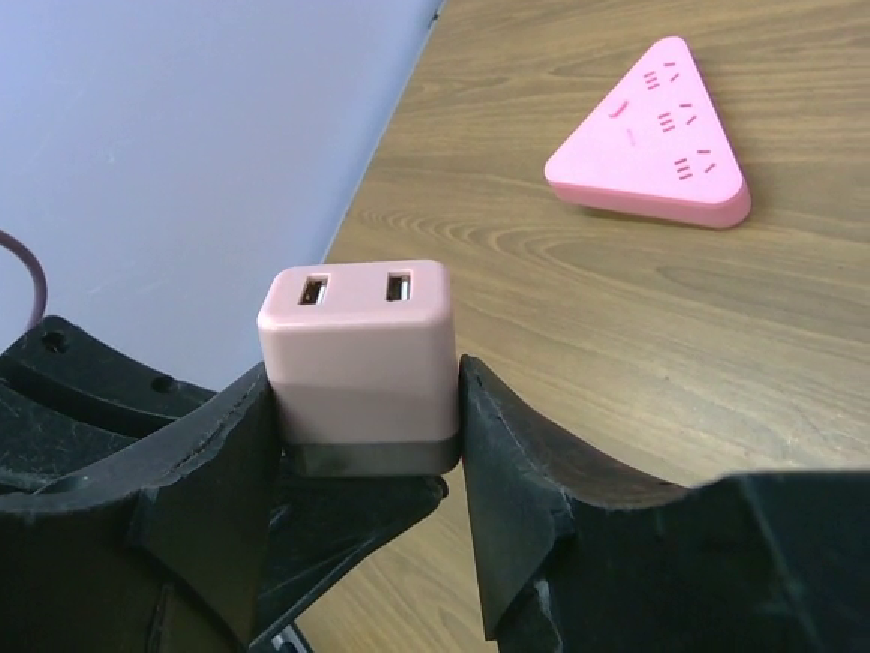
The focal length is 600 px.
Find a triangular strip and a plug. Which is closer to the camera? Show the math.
Triangular strip: pixel (648, 135), depth: about 39.1 cm
Plug: pixel (357, 346), depth: about 11.8 cm
Comparison: 11.8 < 39.1
Closer: plug
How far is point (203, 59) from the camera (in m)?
0.643
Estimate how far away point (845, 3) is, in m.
0.364
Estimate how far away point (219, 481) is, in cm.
9.2
